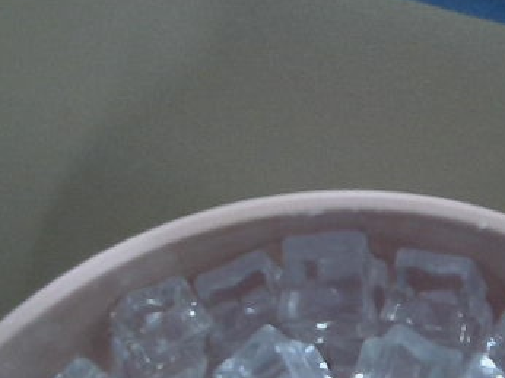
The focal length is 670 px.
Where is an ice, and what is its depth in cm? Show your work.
Position in the image: (437, 297)
Endpoints: (393, 286), (491, 310)
Size in the image = √((491 - 393)² + (310 - 286)²) = 101 px
Actual size ≈ 2.8 cm
Distance = focal length · actual size / size in the image = 670 · 2.8 / 101 = 18.6 cm
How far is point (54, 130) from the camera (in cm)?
21.9
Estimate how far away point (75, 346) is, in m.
0.171
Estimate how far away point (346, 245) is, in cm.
17.5
